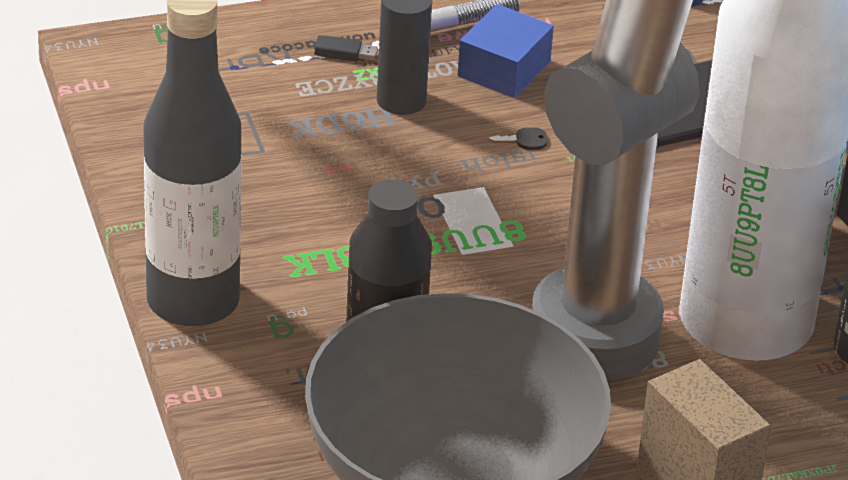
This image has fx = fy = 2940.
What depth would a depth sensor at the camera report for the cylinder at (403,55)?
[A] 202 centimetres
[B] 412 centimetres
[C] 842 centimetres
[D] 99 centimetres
[A]
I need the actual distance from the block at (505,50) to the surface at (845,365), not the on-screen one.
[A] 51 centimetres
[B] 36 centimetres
[B]
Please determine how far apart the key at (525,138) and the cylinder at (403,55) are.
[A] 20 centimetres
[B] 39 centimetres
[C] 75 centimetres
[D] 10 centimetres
[D]
